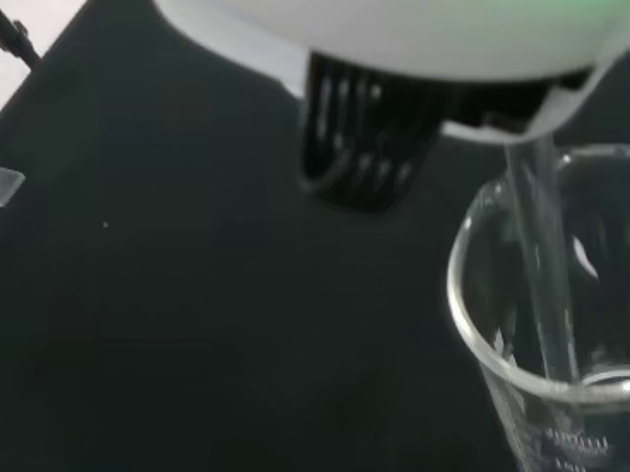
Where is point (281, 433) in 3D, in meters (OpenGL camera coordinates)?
(-0.011, -0.065, -0.341)

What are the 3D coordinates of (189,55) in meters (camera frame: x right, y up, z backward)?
(-0.057, 0.081, -0.478)

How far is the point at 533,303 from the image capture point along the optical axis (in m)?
0.276

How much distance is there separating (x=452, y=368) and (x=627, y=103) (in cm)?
12.3

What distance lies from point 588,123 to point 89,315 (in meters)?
0.199

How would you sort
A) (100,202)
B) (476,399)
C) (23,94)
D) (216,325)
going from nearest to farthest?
(476,399)
(216,325)
(100,202)
(23,94)

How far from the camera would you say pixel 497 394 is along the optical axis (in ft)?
0.794

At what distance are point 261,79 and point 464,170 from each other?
0.360 feet

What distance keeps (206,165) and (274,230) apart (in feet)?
0.171

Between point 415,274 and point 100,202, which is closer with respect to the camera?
point 415,274

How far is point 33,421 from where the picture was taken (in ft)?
1.233

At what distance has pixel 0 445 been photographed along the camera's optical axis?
0.374 metres

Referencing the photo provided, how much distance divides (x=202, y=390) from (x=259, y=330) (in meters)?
0.029

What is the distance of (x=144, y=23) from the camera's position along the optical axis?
0.504m

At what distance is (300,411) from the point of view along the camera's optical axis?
344 millimetres

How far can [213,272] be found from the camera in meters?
0.394

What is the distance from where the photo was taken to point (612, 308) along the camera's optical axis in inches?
11.13

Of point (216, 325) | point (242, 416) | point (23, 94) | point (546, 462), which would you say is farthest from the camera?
point (23, 94)

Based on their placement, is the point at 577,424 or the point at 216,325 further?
the point at 216,325

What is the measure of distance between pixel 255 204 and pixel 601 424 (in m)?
0.211

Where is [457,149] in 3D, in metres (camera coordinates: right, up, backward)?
(0.054, 0.032, -0.395)

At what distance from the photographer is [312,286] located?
0.376 metres

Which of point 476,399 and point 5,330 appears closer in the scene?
point 476,399
